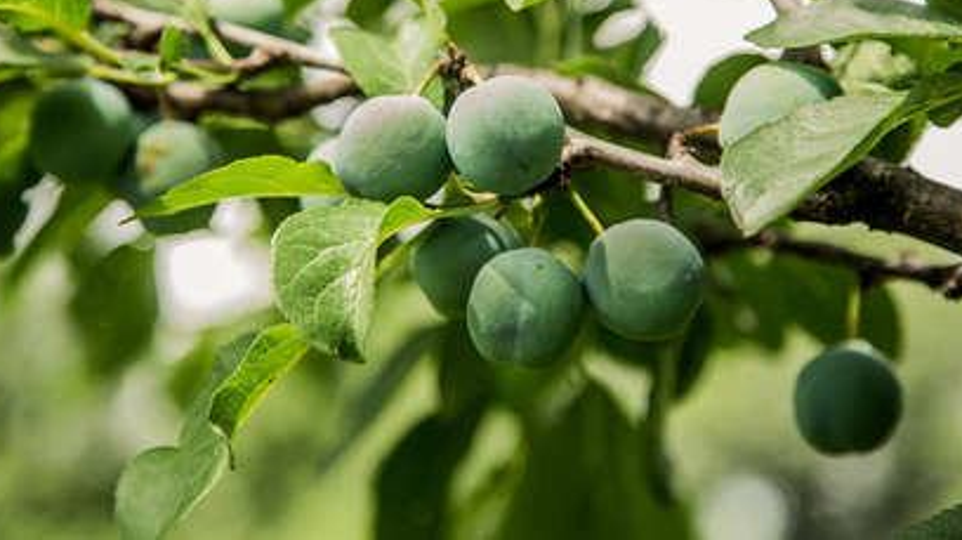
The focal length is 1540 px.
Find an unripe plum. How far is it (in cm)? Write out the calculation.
Position in the image: (644, 279)
Edge pixels: (604, 232), (684, 324)
Size in the image = sqrt((684 - 604)^2 + (324 - 232)^2) = 122 px
True size: about 2.9 cm
Depth = focal length * true size / size in the image = 1540 * 2.9 / 122 = 36.6 cm
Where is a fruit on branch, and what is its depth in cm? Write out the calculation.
Position in the image: (505, 135)
Edge pixels: (463, 175), (550, 93)
Size in the image = sqrt((550 - 463)^2 + (175 - 93)^2) = 120 px
True size: about 2.8 cm
Depth = focal length * true size / size in the image = 1540 * 2.8 / 120 = 35.9 cm
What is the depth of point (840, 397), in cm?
46.5
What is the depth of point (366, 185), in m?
0.367
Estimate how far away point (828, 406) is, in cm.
46.7
